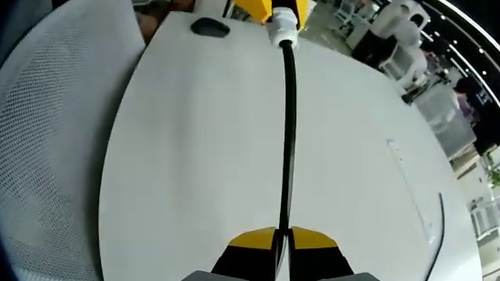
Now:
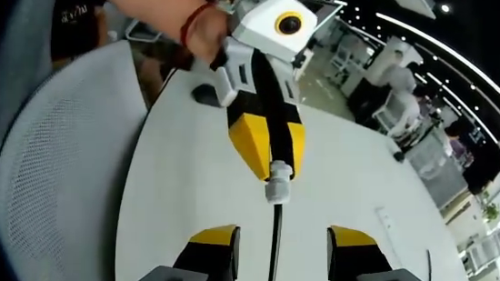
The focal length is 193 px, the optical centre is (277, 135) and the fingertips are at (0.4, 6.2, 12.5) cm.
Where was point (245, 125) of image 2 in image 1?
out of view
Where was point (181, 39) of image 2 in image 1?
out of view
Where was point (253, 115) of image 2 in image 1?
out of view
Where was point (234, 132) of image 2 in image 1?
out of view
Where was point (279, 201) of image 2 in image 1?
[286, 37]
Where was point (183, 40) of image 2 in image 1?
out of view
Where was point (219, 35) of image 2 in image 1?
out of view
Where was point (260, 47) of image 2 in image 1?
out of view
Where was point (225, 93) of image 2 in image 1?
out of view
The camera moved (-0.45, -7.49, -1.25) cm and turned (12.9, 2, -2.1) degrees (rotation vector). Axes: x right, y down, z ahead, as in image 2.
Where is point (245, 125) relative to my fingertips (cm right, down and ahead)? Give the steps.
In image 1: out of view, so can't triangulate
Depth ~ 13.5 cm
Right of the camera = (x - centre x) * depth / focal length = (245 - 277) * 13.5 / 193 = -2.2 cm
Down from the camera = (y - centre y) * depth / focal length = (125 - 135) * 13.5 / 193 = -0.7 cm
From the fingertips = (right, down, depth) - fingertips = (-2.2, -0.7, 13.5) - (0.4, 6.2, 12.5) = (-2.6, -6.9, 1.0) cm
Between the fingers? no
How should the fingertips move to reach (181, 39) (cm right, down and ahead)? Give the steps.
In image 1: out of view, so can't triangulate
Depth ~ 21.0 cm
Right of the camera ~ -12.7 cm
Down from the camera ~ -12.8 cm
From the fingertips = (right, down, depth) - fingertips = (-12.7, -12.8, 21.0) - (0.4, 6.2, 12.5) = (-13.1, -19.0, 8.5) cm
Between the fingers? no
